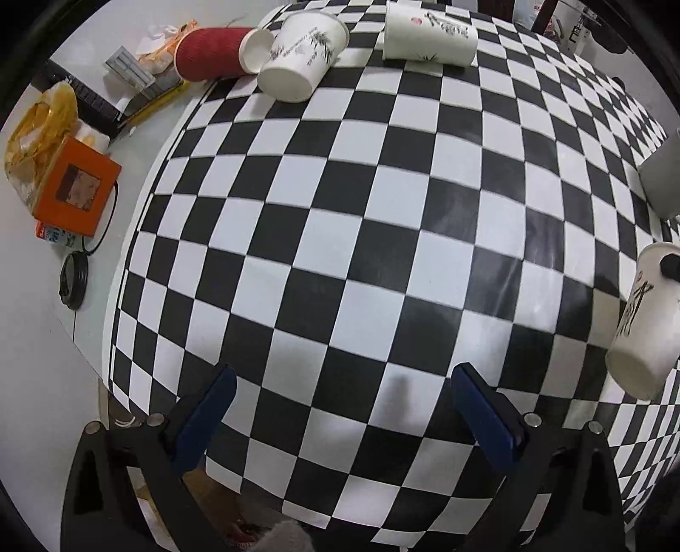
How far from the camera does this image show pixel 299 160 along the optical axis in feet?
0.598

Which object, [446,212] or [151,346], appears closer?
[446,212]

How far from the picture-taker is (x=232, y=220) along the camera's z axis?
0.185 m

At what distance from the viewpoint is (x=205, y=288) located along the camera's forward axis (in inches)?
7.14

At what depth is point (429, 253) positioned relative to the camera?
0.515 ft

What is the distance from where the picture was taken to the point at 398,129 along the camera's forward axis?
172 mm

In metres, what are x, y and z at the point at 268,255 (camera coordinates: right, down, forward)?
(-0.051, -0.022, 0.175)

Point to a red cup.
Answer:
(212, 53)

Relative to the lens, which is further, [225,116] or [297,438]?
[225,116]

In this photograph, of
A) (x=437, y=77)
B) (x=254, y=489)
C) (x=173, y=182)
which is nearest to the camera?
(x=254, y=489)

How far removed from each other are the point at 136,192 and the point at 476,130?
35.5 cm

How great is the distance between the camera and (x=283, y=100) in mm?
193

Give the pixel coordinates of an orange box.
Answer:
[76, 187]

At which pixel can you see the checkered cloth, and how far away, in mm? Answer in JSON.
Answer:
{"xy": [361, 212], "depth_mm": 168}

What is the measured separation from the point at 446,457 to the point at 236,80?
416 mm

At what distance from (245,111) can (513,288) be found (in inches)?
10.99

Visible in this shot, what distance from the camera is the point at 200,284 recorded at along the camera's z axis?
0.183 metres

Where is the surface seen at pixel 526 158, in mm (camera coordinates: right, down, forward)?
(148, -103, 151)

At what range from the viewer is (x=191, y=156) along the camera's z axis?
208 millimetres

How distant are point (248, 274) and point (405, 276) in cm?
10.7
